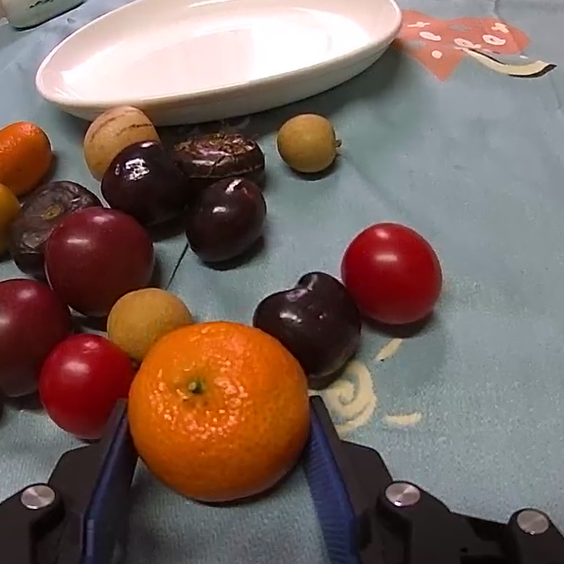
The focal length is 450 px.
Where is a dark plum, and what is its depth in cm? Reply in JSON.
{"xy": [308, 321], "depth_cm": 12.5}
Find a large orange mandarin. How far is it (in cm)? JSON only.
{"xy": [218, 408], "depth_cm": 9.5}
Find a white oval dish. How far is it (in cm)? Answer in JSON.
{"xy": [221, 37], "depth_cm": 31.0}
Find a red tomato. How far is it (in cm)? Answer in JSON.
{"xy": [391, 274], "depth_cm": 12.4}
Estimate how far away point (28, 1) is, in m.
0.499
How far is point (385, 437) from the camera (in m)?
0.116
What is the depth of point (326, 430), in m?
0.099
